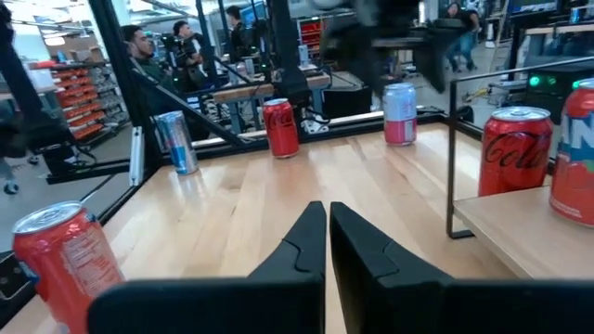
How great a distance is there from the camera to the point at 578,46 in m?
3.08

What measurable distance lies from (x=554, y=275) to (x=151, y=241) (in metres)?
0.45

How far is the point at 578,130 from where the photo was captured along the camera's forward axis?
0.24 metres

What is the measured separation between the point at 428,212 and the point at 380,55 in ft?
0.69

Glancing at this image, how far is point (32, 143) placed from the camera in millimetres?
690

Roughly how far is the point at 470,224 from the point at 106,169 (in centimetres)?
79.6

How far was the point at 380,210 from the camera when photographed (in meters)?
0.41

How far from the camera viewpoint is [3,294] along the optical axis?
1.082 feet

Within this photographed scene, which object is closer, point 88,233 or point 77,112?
point 88,233

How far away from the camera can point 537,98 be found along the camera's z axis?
3086mm

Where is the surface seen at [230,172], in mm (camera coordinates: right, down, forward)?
(-140, 12, 637)

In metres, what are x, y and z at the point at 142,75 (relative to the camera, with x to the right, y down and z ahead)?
(-0.353, -0.208, 0.680)

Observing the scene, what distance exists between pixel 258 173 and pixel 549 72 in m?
3.62

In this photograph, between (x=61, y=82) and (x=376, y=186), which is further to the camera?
(x=61, y=82)

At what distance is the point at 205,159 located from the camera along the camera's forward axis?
2.439ft

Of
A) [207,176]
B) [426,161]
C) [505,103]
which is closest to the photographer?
[426,161]

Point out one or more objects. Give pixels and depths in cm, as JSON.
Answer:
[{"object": "table", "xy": [227, 213], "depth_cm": 47.2}]

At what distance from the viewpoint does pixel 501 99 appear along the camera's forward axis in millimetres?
3632
